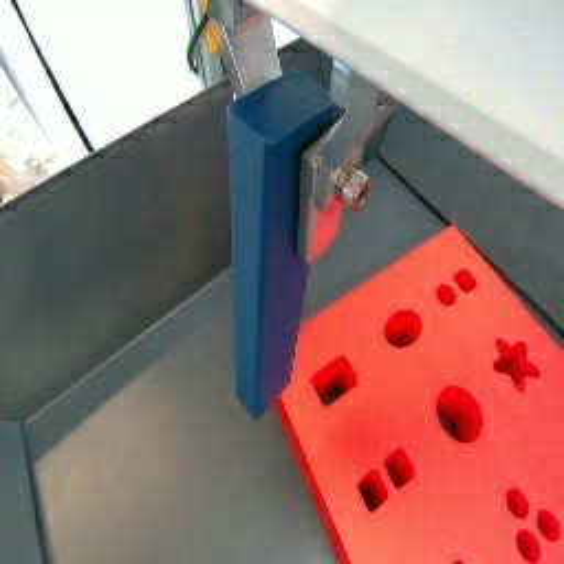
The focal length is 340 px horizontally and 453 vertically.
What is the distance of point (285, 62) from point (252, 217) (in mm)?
284

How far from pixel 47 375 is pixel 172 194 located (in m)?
0.183

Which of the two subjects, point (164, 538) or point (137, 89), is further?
point (137, 89)

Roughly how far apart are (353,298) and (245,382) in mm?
165

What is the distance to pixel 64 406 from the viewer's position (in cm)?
34.7

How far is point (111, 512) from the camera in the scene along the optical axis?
30.2 centimetres

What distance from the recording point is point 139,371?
14.21 inches

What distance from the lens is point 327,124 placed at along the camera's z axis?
11.5 cm

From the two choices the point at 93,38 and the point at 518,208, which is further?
the point at 518,208

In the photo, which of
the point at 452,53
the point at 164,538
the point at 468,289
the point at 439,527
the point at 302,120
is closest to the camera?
the point at 452,53

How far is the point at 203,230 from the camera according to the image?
1.237 feet

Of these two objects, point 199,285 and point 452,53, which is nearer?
point 452,53

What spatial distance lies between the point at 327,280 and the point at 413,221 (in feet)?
0.430

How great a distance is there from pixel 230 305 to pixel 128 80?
218mm

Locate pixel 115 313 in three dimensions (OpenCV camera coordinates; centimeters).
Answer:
(-16.5, 2.5, 35.4)

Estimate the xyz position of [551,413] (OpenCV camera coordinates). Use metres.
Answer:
(0.221, 0.079, 0.273)

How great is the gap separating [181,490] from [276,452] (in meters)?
0.089

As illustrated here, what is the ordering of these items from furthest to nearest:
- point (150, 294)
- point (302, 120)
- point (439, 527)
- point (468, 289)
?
1. point (150, 294)
2. point (468, 289)
3. point (439, 527)
4. point (302, 120)

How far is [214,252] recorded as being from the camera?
15.58 inches

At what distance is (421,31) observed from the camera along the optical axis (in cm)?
6.8

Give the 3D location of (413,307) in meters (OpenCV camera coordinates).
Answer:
(0.129, 0.018, 0.322)

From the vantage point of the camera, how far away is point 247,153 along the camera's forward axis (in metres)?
0.112

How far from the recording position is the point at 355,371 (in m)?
0.297
